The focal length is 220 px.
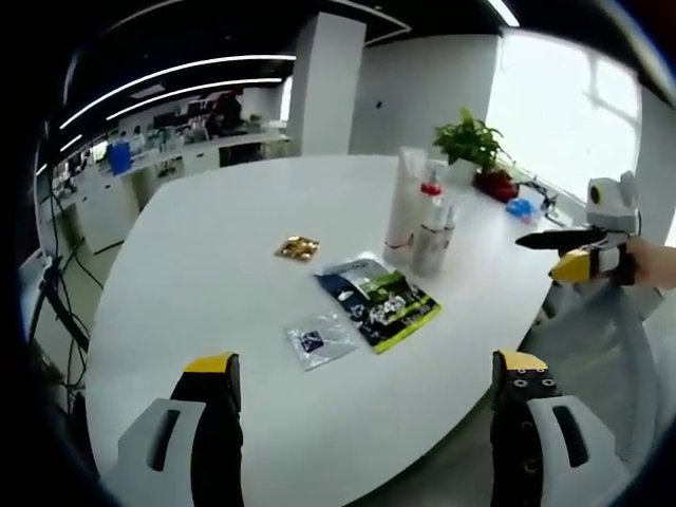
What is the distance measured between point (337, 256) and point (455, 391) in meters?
0.27

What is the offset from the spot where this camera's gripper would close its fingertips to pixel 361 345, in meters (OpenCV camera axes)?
(0.005, 0.044, 0.111)

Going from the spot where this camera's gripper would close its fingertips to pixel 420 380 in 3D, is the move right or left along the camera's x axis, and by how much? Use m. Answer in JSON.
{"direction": "right", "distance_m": 0.067}

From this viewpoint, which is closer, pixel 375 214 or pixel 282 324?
pixel 282 324

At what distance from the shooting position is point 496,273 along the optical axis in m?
0.38

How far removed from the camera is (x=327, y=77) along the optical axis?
2020 mm

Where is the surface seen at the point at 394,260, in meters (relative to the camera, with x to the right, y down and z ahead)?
(0.057, 0.000, 0.362)

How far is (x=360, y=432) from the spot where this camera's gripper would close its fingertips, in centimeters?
10.7

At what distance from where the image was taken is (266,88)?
12.367 feet

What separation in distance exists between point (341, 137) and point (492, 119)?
1936 millimetres

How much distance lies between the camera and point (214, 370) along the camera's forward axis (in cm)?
7.6

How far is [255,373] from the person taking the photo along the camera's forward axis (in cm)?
18.8

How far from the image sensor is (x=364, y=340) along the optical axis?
0.24 meters

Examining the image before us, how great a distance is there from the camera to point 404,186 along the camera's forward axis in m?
0.29

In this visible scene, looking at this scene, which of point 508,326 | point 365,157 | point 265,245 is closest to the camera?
point 508,326

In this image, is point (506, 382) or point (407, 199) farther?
point (407, 199)

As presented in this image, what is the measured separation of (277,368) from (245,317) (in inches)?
3.21

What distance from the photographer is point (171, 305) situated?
0.23 m

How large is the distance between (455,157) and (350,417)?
3.376ft

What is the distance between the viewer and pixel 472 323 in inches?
10.77

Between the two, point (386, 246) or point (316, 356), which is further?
point (386, 246)

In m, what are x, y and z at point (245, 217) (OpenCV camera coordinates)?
(-0.257, -0.098, 0.452)

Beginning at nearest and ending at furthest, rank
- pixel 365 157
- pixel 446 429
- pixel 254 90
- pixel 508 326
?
pixel 446 429 < pixel 508 326 < pixel 365 157 < pixel 254 90

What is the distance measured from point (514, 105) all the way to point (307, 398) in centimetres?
268.2

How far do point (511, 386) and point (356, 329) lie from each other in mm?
204

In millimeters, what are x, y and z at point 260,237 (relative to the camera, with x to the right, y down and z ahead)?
(-187, -44, 391)

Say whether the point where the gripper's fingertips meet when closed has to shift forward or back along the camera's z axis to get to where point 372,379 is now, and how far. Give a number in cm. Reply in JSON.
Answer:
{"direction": "forward", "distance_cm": 7.8}
